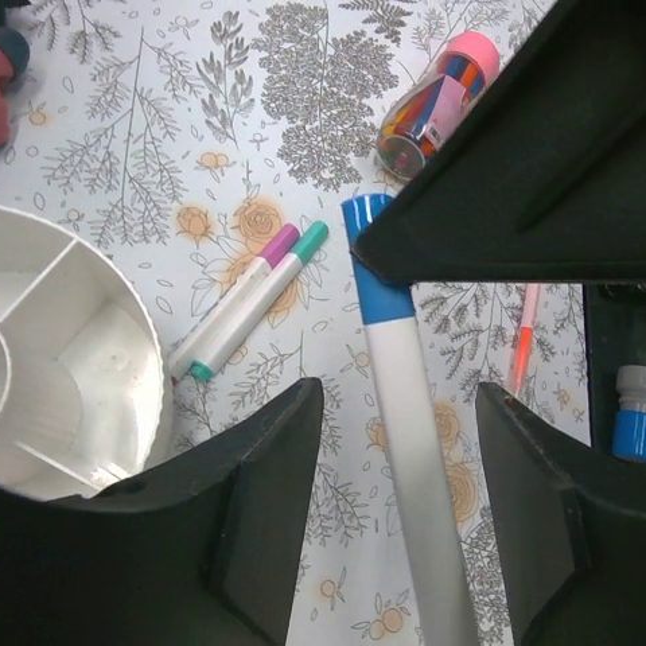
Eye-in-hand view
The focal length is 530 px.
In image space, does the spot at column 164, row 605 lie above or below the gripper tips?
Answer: In the image, the spot at column 164, row 605 is below the gripper tips.
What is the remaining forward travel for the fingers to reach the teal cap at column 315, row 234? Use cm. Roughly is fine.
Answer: About 18cm along the axis.
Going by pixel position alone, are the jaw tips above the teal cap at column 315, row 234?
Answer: No.
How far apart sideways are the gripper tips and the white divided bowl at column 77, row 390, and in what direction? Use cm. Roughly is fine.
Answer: Estimate: 16cm to the left.
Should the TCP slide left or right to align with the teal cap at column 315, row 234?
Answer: My answer: left.
